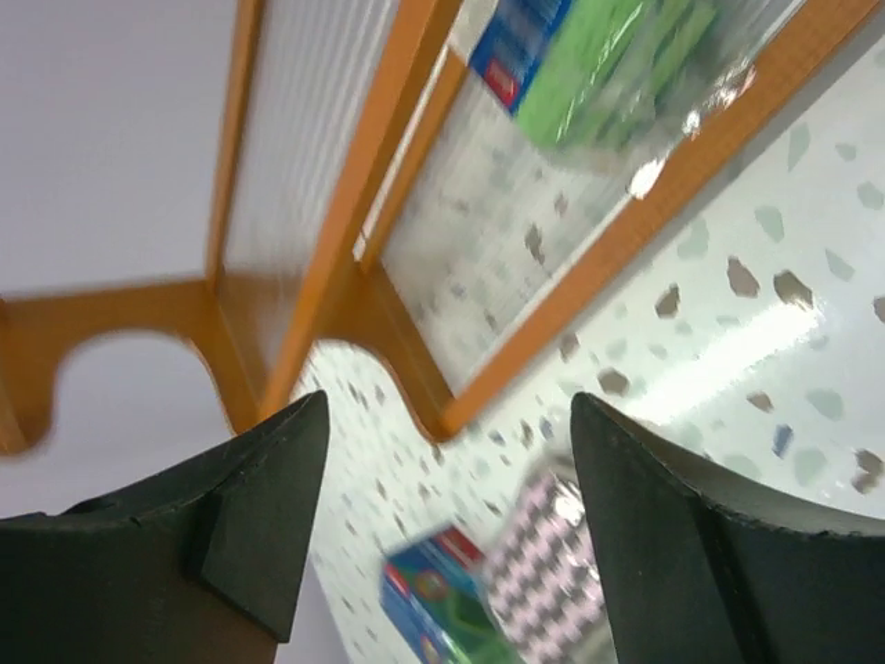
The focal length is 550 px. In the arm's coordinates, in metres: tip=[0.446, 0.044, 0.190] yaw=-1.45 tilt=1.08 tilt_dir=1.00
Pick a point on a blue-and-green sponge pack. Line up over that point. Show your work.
Blue-and-green sponge pack: pixel (588, 62)
Spot straight below the gripper: (768, 319)
Error right in the image ~ -0.043 m
Error up in the image ~ 0.104 m
Image right, in the arm's axes = (cos(yaw), sin(yaw)) = (cos(-1.45), sin(-1.45)) = (0.121, -0.993)
Image up, in the arm's axes = (-sin(yaw), cos(yaw)) = (0.993, 0.121)
Move = error right * image right + error up * image up = -0.043 * (0.121, -0.993) + 0.104 * (0.993, 0.121) = (0.098, 0.055) m
Goal = tip + move = (0.446, 0.044) + (0.098, 0.055) = (0.544, 0.099) m
Distance to move = sqrt(0.098**2 + 0.055**2) = 0.112 m
Lined up already (within 0.02 m)? 0.112 >= 0.02, so no
